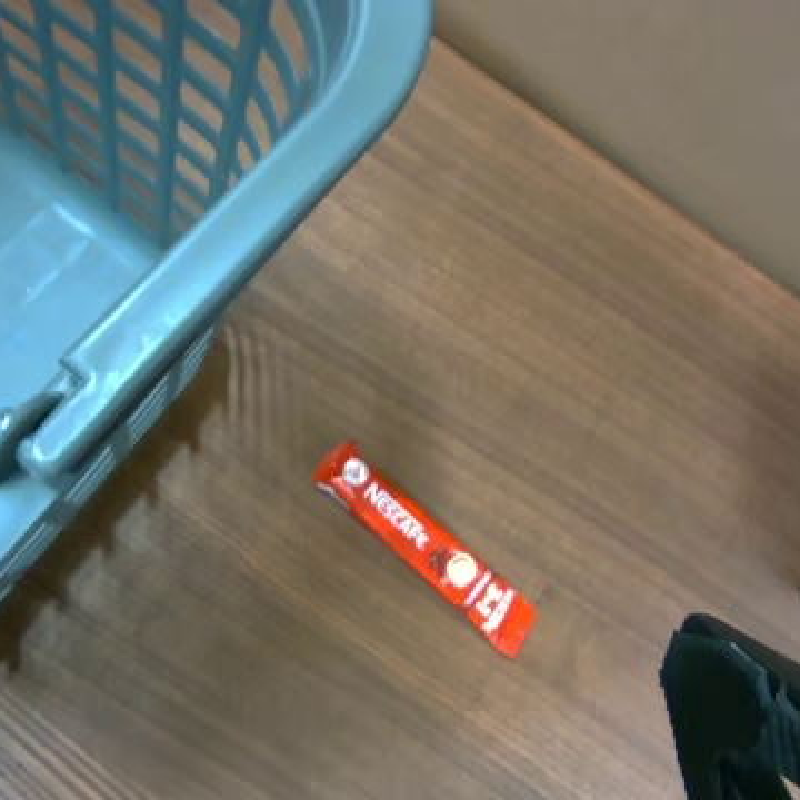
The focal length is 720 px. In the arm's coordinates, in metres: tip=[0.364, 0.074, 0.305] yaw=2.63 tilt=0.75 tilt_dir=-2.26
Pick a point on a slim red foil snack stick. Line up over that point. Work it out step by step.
Slim red foil snack stick: at (387, 512)
Where the gripper would land: (220, 618)
Offset right in the image ≈ 0.093 m
Offset up in the image ≈ 0.060 m
Image right, in the arm's axes = (cos(yaw), sin(yaw)) = (cos(2.63), sin(2.63)) = (-0.872, 0.490)
Image up, in the arm's axes = (-sin(yaw), cos(yaw)) = (-0.490, -0.872)
Move = offset right × image right + offset up × image up = 0.093 × (-0.872, 0.490) + 0.060 × (-0.490, -0.872) = (-0.110, -0.007) m
Goal = tip + move = (0.364, 0.074) + (-0.110, -0.007) = (0.254, 0.067) m
Distance to move = √((-0.110)² + (-0.007)²) = 0.110 m
Lined up before the move (within 0.02 m)? 0.110 ≥ 0.02, so no
